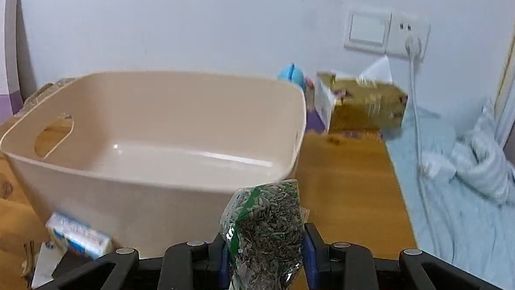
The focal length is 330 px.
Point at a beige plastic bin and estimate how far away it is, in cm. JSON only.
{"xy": [158, 150], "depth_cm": 44.0}
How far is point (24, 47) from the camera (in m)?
0.652
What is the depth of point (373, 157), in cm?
45.9
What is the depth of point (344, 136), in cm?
50.1
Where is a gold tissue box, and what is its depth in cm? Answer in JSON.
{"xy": [353, 103], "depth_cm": 47.9}
